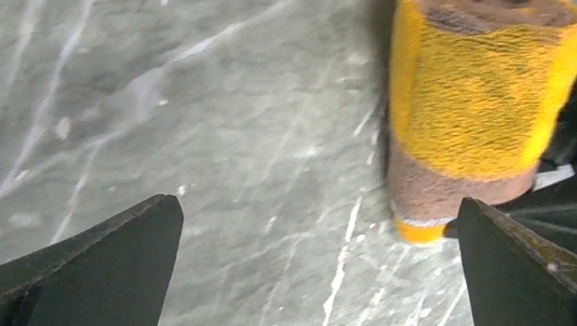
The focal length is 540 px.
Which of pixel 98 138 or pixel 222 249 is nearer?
pixel 98 138

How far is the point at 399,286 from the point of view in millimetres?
310

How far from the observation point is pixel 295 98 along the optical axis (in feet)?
0.719

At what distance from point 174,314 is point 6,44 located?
0.123 metres

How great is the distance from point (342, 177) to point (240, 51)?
0.083 meters

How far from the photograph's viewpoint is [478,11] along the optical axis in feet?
0.614

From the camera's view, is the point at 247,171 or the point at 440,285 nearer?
the point at 247,171

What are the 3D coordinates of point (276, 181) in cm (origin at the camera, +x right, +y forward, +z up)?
(-0.4, 23.1, -0.8)

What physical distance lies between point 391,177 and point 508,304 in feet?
0.486

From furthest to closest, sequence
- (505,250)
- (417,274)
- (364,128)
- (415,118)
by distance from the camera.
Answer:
(417,274)
(364,128)
(415,118)
(505,250)

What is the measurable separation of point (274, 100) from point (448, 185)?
8.1cm

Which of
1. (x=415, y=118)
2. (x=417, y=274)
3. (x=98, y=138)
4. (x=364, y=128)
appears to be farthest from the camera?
(x=417, y=274)

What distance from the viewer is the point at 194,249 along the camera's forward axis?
0.725 ft

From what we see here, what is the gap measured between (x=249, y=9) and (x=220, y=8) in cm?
1.1

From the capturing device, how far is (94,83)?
0.576 ft

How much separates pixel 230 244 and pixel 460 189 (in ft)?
0.326

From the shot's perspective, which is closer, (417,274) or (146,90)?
(146,90)

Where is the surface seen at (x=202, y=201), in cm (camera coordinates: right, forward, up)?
(-3.3, 21.5, -1.5)

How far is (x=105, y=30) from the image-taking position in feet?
0.561

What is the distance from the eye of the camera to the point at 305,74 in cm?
21.7

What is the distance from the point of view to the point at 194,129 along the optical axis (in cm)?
20.0

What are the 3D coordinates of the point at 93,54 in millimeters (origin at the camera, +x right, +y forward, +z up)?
(-60, 172, 34)

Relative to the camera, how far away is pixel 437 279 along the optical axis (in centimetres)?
33.1
